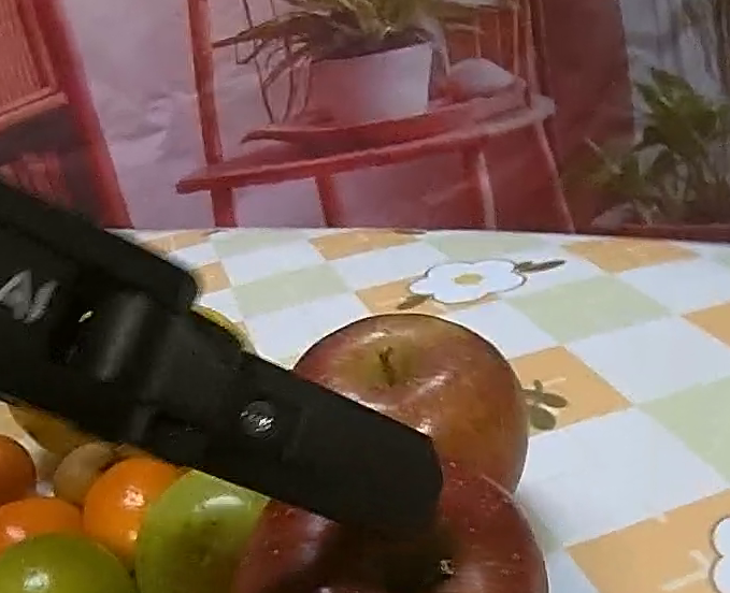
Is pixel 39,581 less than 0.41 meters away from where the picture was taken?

Yes

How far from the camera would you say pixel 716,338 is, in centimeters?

I'd estimate 28.7 centimeters.

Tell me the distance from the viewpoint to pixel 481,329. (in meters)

About 0.329 meters from the camera.

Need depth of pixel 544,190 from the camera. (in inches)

Somewhere near 39.1 inches.

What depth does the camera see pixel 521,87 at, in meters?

0.944 meters.

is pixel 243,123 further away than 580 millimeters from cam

Yes

